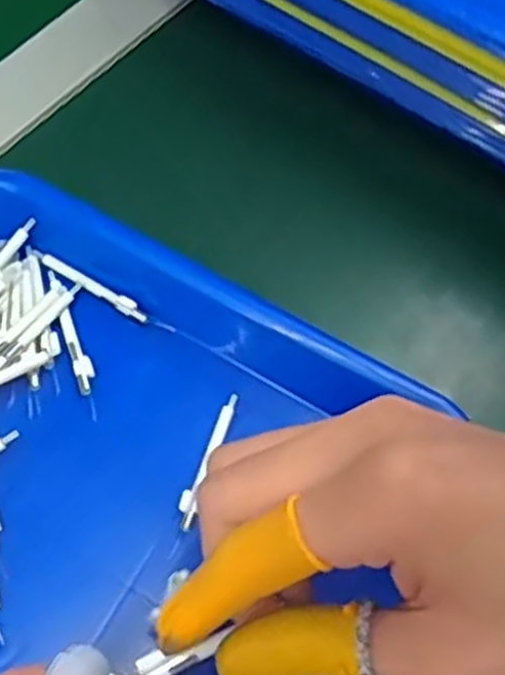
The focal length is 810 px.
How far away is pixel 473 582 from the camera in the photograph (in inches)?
7.71

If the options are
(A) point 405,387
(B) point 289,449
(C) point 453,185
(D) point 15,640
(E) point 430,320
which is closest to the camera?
(B) point 289,449

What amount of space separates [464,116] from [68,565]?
0.250 m

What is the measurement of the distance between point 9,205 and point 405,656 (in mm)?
236

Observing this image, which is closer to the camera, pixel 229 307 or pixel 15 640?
pixel 15 640

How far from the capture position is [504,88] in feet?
1.141

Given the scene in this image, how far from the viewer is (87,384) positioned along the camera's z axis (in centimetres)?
32.2

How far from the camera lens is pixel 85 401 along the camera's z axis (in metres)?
0.318

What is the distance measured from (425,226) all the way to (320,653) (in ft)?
0.891

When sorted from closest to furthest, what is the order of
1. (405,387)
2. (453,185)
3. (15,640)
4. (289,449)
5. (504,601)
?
(504,601), (289,449), (15,640), (405,387), (453,185)

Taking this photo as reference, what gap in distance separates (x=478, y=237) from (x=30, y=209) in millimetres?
220

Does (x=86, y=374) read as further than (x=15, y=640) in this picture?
Yes

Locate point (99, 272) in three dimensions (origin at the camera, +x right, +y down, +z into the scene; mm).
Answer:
(-66, -27, 347)

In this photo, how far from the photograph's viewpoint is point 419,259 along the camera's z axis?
1.458 ft

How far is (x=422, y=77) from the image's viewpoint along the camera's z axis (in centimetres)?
36.7

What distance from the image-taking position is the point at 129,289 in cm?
34.6

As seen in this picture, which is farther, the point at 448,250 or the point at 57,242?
the point at 448,250

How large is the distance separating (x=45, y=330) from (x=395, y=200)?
0.203 metres

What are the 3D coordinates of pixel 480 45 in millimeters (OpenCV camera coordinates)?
(87, -111, 340)

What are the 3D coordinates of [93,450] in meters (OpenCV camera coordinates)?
(-0.063, 0.045, 0.310)

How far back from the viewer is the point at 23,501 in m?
0.296

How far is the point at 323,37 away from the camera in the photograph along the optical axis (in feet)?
1.254

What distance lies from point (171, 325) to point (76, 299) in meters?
0.042
